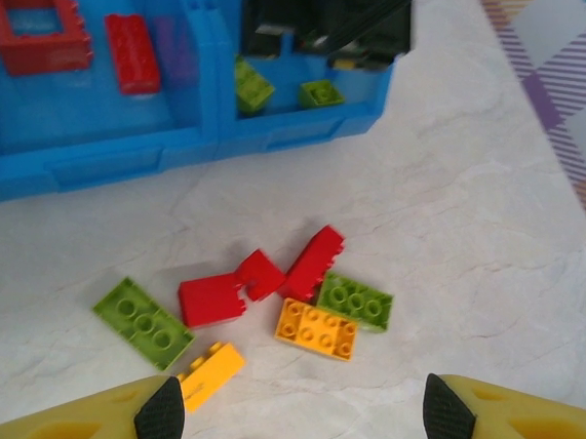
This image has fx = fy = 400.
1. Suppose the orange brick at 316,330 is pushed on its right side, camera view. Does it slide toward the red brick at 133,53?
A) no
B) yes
B
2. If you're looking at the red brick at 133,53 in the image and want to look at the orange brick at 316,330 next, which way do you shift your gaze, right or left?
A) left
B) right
B
